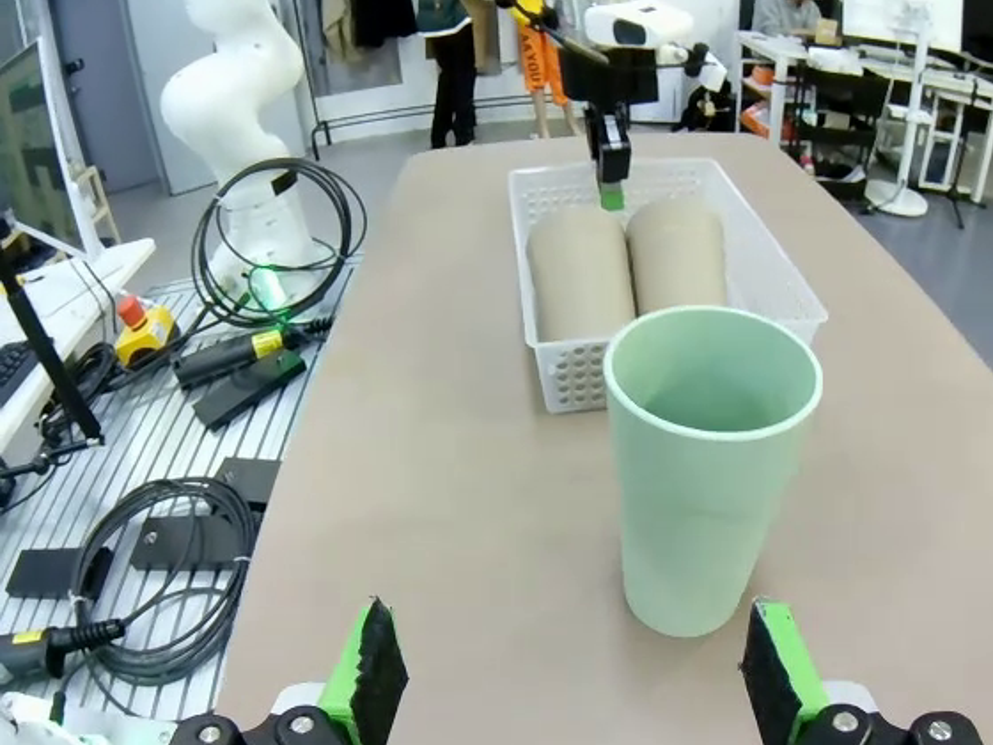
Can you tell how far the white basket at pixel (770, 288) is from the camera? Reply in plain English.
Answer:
As far as I can tell, the white basket at pixel (770, 288) is 51.0 cm from the camera.
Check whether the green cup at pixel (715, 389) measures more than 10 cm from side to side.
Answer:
No.
